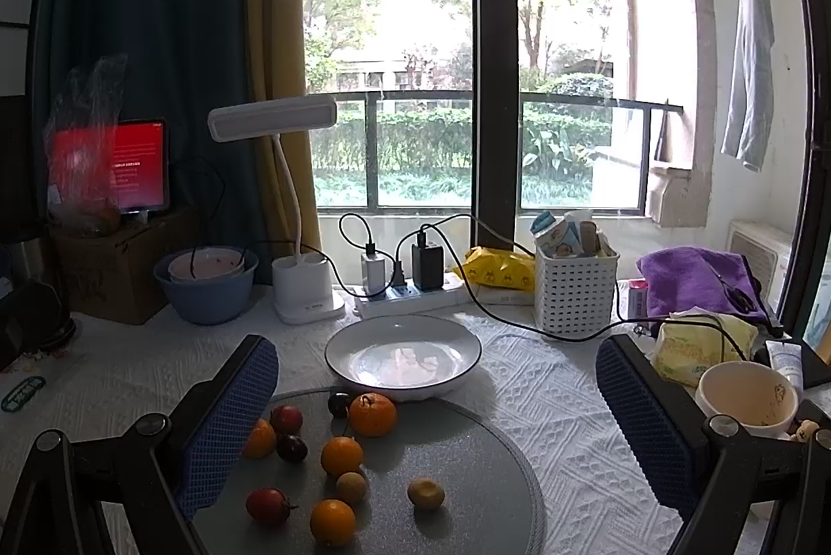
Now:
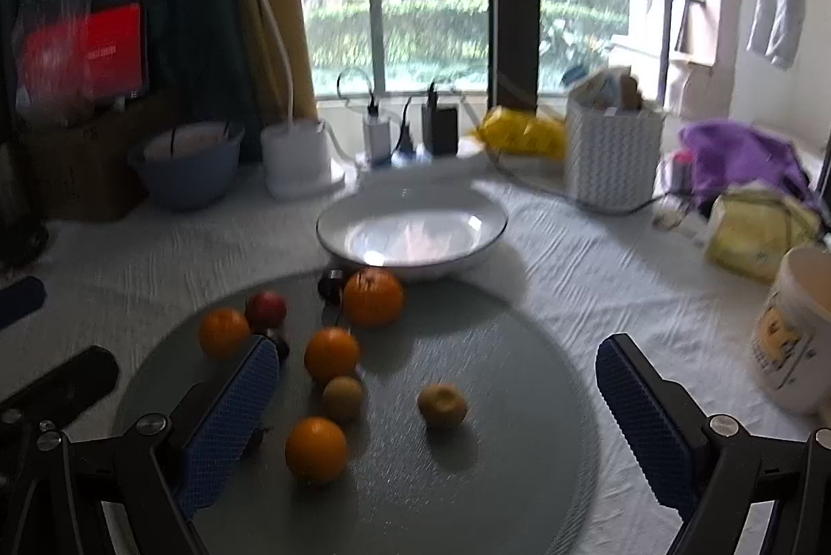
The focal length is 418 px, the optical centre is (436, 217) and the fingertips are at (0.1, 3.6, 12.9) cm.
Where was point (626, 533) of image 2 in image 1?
out of view
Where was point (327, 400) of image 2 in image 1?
[339, 488]
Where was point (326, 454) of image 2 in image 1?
[341, 525]
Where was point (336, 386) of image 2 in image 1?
[345, 478]
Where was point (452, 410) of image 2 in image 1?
[433, 496]
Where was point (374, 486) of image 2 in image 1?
[374, 549]
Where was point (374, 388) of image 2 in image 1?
[374, 482]
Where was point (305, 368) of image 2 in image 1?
[321, 465]
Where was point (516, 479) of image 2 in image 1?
[480, 545]
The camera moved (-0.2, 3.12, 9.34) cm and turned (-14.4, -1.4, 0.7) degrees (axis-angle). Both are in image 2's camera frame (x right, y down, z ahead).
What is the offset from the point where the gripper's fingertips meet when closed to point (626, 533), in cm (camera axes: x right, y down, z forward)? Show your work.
In image 1: out of view, so can't triangulate
Depth by eye ≈ 15.0 cm
Right of the camera ≈ 9.6 cm
Down from the camera ≈ 16.0 cm
Offset = (right, down, depth) − fingertips = (9.6, 16.0, 15.0) − (0.1, 3.6, 12.9) = (9.5, 12.4, 2.1) cm
Between the fingers? no
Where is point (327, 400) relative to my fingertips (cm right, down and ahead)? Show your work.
In image 1: (339, 488)
Lens distortion: too large to triangulate
Depth by eye ≈ 22.1 cm
Right of the camera ≈ -6.3 cm
Down from the camera ≈ 10.6 cm
Offset = (right, down, depth) − fingertips = (-6.3, 10.6, 22.1) − (0.1, 3.6, 12.9) = (-6.4, 7.0, 9.2) cm
Between the fingers? no
